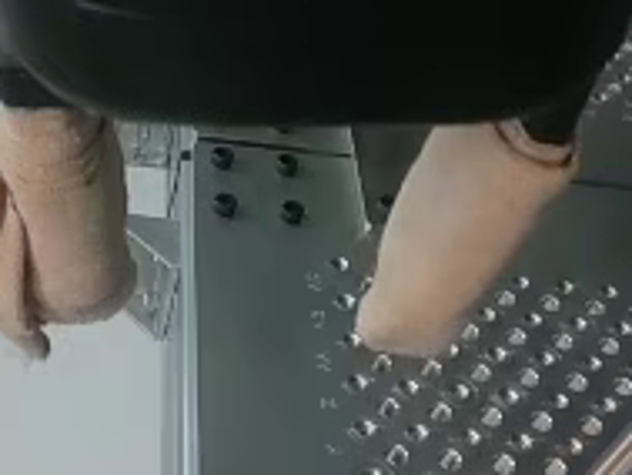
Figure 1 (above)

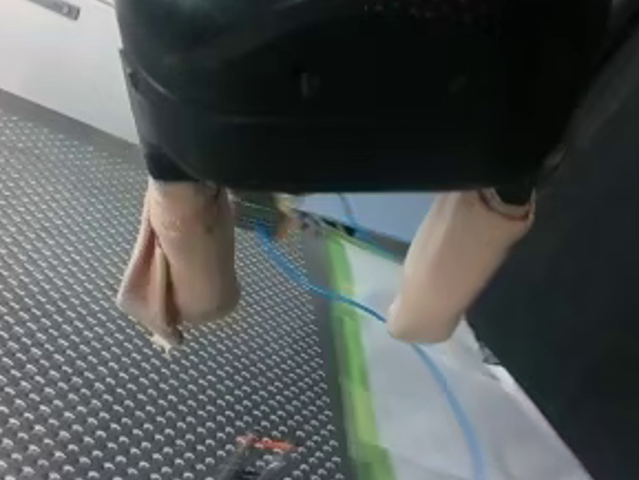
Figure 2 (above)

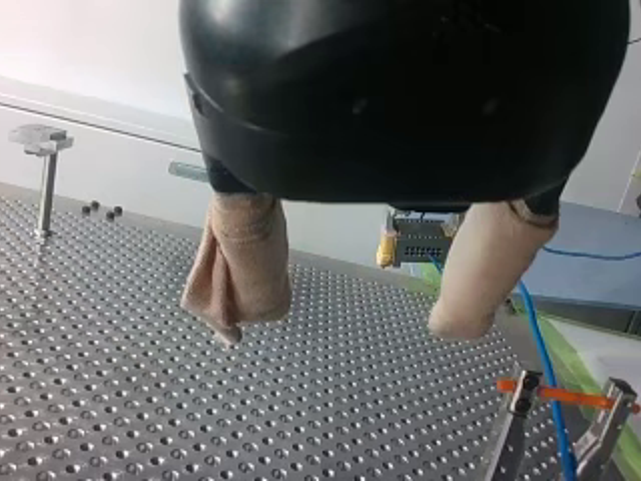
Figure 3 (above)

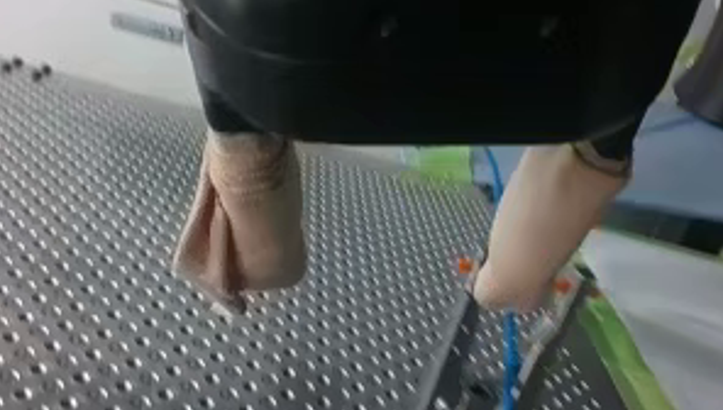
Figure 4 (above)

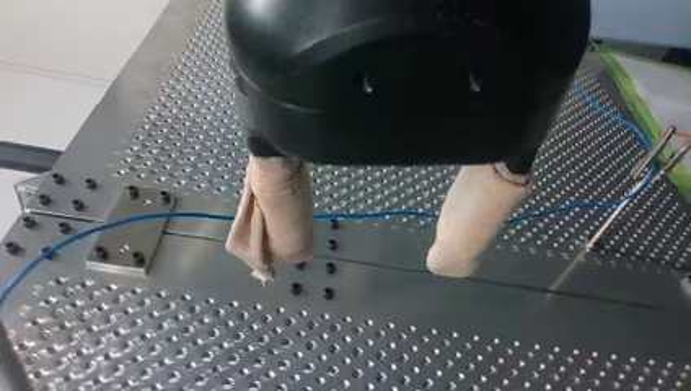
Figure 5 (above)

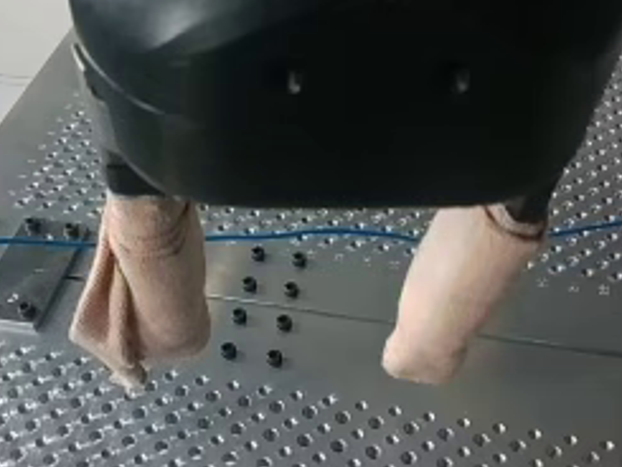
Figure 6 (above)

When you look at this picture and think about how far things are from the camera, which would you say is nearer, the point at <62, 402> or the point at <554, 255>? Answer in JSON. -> {"value": "point at <62, 402>"}
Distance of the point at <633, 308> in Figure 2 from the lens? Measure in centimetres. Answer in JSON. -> {"value_cm": 94.4}
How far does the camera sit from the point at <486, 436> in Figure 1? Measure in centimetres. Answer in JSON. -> {"value_cm": 39.1}
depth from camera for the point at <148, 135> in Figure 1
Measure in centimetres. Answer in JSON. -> {"value_cm": 50.6}
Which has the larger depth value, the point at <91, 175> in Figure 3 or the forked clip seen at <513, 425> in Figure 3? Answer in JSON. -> {"value": "point at <91, 175> in Figure 3"}
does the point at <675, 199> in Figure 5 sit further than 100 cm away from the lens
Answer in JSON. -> {"value": false}
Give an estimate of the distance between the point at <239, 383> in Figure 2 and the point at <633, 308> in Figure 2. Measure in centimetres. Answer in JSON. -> {"value_cm": 57.5}
